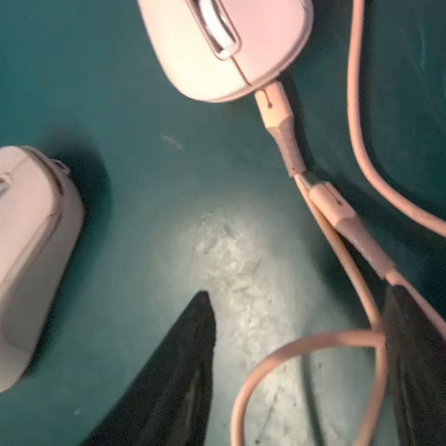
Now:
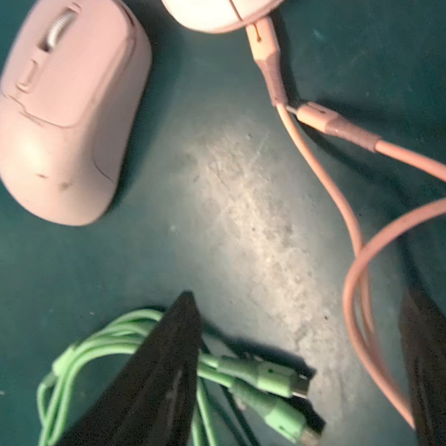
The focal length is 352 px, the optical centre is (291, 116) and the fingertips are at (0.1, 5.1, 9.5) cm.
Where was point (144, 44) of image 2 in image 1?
[74, 209]
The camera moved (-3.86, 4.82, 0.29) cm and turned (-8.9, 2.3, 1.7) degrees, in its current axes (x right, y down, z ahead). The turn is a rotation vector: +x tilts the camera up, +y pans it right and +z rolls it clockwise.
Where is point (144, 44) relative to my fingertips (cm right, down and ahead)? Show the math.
Match in image 1: (74, 209)
Lens distortion: small
With the camera's turn undone = (74, 209) rotated by (8.9, -2.3, -1.7) degrees = (63, 160)
Shift in y = 160 - 44 = 116 px
Pixels from centre = 160 - 116 = 44 px
Depth = (focal length · move down - pixels from centre · move ahead) / shift = (352 · 4.82 - 44 · 0.29) / 116 = (1696.64 - 12.76) / 116 = 1683.88 / 116 = 14.5 cm
Right of the camera ≈ -6.1 cm
Down from the camera ≈ -2.8 cm
Offset = (right, down, depth) - fingertips = (-6.1, -2.8, 14.5) - (0.1, 5.1, 9.5) = (-6.2, -7.9, 5.0) cm
Would closing now pinch that exact spot? no
